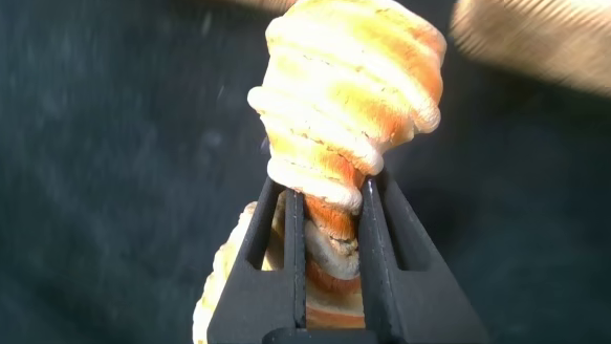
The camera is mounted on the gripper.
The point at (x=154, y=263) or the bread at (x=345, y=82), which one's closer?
Closer: the bread at (x=345, y=82)

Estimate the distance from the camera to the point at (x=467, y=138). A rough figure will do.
Looks like 8 inches.

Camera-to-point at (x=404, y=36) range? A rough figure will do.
The camera is 4 inches from the point at (x=404, y=36).

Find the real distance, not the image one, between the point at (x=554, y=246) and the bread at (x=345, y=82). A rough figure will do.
Somewhere around 7 inches.

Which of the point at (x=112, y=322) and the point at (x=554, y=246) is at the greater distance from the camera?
The point at (x=112, y=322) is further away.

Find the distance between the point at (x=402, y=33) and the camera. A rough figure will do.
Maybe 4 inches.

